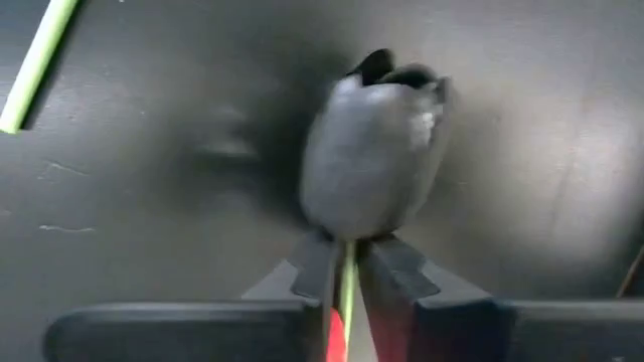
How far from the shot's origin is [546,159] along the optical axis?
106 mm

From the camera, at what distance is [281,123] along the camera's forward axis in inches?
3.94

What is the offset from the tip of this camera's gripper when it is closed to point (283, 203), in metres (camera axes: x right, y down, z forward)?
(-0.024, -0.011, 0.001)

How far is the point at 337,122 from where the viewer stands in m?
0.078

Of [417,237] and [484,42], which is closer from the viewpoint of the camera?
[484,42]

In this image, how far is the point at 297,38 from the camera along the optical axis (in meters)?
0.092

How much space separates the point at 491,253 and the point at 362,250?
5.7 centimetres

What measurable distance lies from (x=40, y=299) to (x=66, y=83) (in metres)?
0.083

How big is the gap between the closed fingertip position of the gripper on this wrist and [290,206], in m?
0.024

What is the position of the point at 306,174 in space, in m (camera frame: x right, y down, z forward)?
(-0.004, -0.002, 0.086)

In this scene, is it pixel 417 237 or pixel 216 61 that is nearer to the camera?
pixel 216 61

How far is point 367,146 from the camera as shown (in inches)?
3.02

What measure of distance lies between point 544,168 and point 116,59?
0.446 ft

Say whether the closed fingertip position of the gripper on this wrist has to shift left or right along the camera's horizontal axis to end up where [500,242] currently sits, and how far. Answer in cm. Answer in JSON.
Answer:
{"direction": "right", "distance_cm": 5.3}

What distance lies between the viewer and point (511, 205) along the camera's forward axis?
112 mm

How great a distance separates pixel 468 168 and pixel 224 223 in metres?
0.083

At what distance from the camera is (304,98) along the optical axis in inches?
3.84

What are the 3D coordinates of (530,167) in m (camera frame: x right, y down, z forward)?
(0.068, -0.005, 0.107)

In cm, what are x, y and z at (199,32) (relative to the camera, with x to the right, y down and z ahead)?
(-3.4, -4.1, 9.0)

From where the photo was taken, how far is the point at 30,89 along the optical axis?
94mm

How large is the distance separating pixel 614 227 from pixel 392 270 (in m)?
0.100

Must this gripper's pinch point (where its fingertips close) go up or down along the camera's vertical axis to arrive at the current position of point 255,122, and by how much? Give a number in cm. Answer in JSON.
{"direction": "up", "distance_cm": 3.7}

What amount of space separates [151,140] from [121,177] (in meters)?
0.017

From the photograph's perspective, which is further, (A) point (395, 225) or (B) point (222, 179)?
(B) point (222, 179)

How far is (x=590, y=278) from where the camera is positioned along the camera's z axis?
12.4 centimetres
